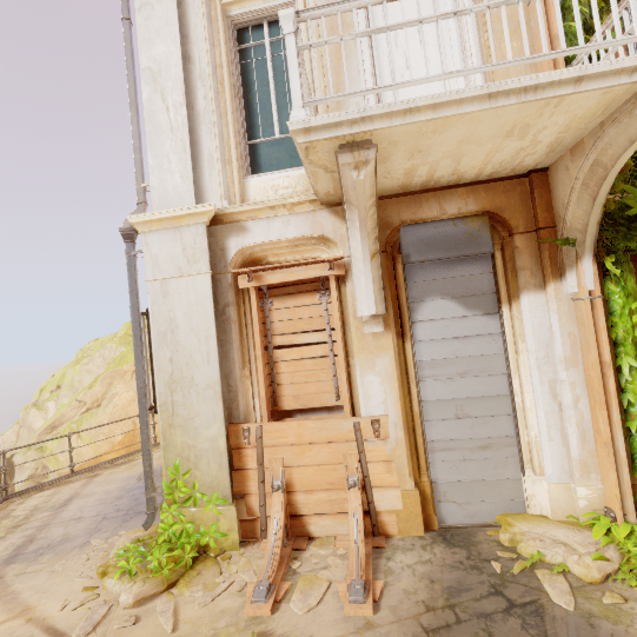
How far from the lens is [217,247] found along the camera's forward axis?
18.1 feet

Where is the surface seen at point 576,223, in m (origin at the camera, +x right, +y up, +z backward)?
(3.02, 1.13, -4.48)

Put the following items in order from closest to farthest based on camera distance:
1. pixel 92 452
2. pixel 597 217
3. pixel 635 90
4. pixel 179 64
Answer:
pixel 635 90
pixel 597 217
pixel 179 64
pixel 92 452

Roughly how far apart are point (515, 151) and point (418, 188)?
122 cm

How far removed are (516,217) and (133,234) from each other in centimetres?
544

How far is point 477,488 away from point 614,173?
4.09 meters

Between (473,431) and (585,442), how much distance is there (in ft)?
4.14

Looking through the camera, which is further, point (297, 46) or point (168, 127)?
point (168, 127)

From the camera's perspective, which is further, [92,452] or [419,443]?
[92,452]

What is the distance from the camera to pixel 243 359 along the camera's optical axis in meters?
5.55

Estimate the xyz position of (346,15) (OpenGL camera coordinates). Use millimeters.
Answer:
(402, 4369, -5314)

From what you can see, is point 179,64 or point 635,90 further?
point 179,64

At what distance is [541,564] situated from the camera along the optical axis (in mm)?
4320

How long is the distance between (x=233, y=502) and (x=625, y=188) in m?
6.41

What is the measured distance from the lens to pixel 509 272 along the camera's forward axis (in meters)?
5.12

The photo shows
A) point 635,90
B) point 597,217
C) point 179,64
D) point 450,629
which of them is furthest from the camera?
point 179,64

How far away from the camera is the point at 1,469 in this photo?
770 cm

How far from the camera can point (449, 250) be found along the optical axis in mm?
5209

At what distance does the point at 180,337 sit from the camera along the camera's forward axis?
17.4ft

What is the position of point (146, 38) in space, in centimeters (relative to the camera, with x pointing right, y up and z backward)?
(-264, 430, -557)

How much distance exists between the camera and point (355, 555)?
4.48 meters

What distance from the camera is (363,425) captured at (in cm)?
518

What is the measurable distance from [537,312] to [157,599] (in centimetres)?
574
